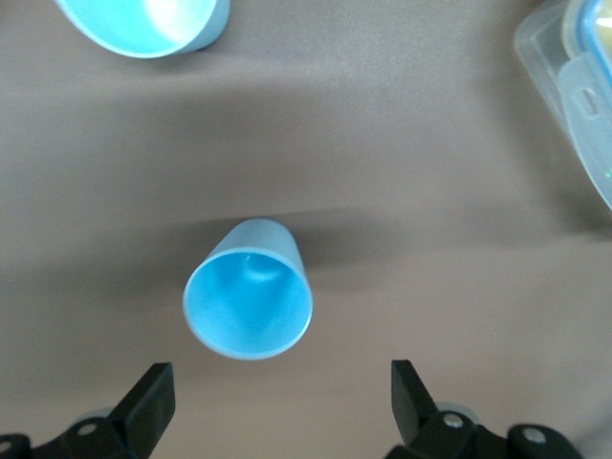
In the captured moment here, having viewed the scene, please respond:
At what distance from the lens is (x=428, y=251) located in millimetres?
302

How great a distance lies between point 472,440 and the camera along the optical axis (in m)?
0.10

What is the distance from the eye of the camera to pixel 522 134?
0.27 m

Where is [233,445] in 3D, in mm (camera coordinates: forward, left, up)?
(379, 77, -221)

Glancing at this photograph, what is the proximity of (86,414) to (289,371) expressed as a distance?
8.23 inches

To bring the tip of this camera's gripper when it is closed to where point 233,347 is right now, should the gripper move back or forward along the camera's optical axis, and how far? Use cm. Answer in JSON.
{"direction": "forward", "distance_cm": 6.9}

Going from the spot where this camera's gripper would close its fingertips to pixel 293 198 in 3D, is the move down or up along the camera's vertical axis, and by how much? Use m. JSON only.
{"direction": "up", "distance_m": 0.085}

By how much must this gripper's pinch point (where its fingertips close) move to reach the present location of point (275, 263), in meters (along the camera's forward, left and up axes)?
(0.139, 0.016, 0.033)

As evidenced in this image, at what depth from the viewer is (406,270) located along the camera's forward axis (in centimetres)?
30.8

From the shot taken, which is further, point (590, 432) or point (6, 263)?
point (590, 432)

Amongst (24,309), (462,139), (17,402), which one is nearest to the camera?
(462,139)

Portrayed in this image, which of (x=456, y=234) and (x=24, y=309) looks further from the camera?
(x=24, y=309)

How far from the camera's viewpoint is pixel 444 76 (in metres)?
0.25

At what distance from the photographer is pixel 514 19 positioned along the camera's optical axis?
241mm

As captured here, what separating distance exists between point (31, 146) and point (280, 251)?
20.5 centimetres

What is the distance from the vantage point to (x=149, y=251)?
30.0cm

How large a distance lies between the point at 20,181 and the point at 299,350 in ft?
0.86

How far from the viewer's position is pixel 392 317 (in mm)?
325

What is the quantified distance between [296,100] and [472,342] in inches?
10.29

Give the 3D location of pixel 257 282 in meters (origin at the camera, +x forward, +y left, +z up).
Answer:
(0.303, 0.041, -0.042)

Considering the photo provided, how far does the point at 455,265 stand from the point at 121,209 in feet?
0.89

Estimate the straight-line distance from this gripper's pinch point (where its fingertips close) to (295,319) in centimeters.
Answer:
7.5

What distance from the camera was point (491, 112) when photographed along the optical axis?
26.3 cm

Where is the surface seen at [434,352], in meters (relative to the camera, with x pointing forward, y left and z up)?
(0.339, -0.116, -0.112)

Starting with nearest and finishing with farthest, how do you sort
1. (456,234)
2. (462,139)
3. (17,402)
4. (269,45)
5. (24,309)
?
(269,45)
(462,139)
(456,234)
(24,309)
(17,402)

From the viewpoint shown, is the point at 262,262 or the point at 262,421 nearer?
the point at 262,262

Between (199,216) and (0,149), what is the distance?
0.493 ft
